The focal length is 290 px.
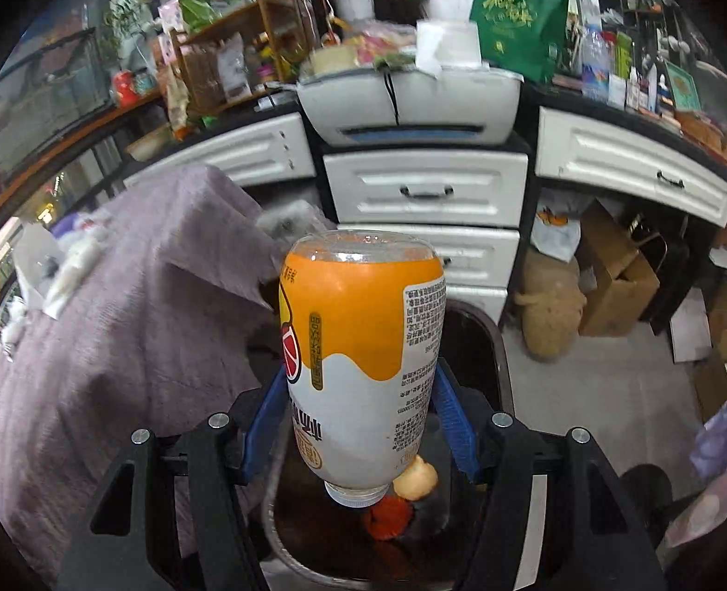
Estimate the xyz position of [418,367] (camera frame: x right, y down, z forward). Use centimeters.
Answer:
(1.8, 2.3, 8.8)

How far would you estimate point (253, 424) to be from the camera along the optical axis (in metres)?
0.074

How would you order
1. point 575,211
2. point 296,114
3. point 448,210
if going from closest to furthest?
point 296,114 < point 448,210 < point 575,211

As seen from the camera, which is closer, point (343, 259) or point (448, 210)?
point (343, 259)

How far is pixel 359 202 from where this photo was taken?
0.621m

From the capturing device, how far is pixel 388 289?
76mm

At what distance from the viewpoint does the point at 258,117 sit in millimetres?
511

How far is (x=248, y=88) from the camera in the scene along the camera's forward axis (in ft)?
2.047

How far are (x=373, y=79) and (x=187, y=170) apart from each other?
13.40 inches

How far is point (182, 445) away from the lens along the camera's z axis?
0.062 meters

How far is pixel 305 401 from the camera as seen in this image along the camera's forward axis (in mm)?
89

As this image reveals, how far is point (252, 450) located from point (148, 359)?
0.142 m

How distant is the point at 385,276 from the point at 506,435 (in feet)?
0.185

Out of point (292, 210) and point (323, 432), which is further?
point (292, 210)

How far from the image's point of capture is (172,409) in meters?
0.161

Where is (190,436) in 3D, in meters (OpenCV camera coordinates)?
(-0.049, 0.040, 0.062)

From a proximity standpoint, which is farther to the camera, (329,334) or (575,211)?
(575,211)

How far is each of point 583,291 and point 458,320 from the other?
76.3 centimetres

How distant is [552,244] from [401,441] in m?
0.832

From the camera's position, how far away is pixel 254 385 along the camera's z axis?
27.9 centimetres

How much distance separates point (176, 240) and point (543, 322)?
32.12 inches

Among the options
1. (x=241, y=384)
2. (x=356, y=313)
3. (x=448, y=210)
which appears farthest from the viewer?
(x=448, y=210)

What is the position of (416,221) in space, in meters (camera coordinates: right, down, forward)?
(0.120, -0.166, 0.622)
